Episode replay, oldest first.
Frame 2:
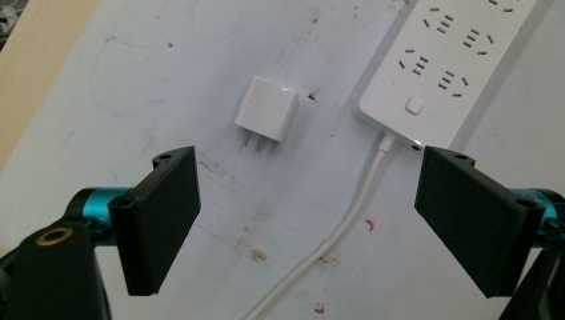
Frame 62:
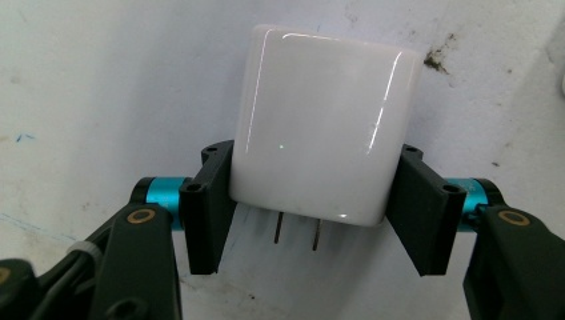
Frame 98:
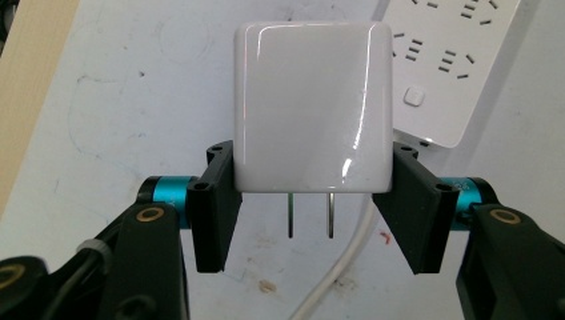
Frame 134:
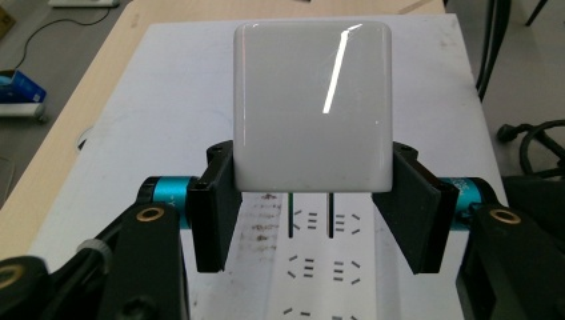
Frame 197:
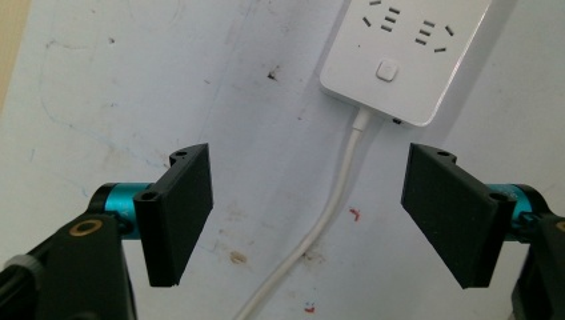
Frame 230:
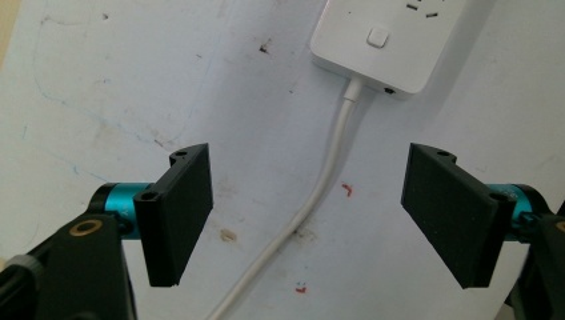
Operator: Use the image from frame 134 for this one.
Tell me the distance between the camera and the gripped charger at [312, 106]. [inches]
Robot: 3.6
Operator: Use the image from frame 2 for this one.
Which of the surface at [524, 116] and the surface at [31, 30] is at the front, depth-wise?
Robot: surface at [524, 116]
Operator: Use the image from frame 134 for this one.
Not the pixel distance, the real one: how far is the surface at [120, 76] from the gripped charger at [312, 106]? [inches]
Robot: 18.6
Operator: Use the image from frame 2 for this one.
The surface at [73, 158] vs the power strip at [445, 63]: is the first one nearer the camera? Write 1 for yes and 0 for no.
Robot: 0
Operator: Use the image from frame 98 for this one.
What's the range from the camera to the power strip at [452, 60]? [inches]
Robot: 8.3
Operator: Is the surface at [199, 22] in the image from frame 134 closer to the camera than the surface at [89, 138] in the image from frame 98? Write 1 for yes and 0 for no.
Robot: 0
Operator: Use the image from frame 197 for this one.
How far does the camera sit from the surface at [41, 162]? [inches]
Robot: 11.3
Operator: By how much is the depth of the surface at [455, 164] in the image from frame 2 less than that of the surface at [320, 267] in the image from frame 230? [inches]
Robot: 6.1
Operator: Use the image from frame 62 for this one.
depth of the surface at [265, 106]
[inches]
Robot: 3.0
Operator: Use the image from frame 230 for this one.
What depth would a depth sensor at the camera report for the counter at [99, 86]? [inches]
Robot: 10.7
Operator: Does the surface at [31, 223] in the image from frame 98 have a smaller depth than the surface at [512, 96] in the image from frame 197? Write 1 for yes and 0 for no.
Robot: 0
